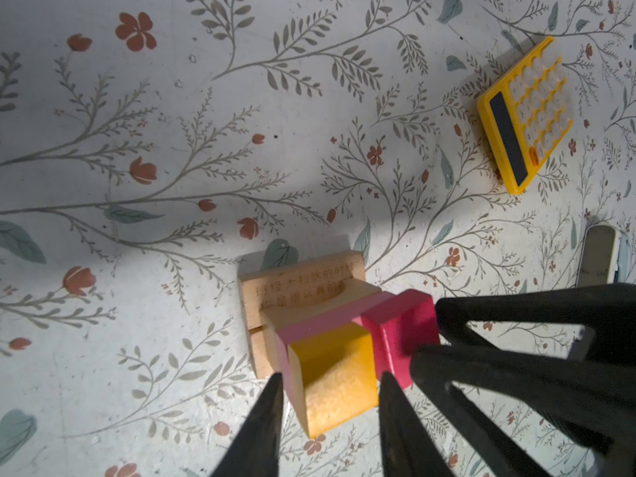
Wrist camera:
Operator: What is the distance that the fingertips are from the yellow calculator? Report lengths in m.
Robot: 0.264
Operator: how far away is the orange wooden cube from the camera in this shot
Report lengths in m.
Robot: 0.106
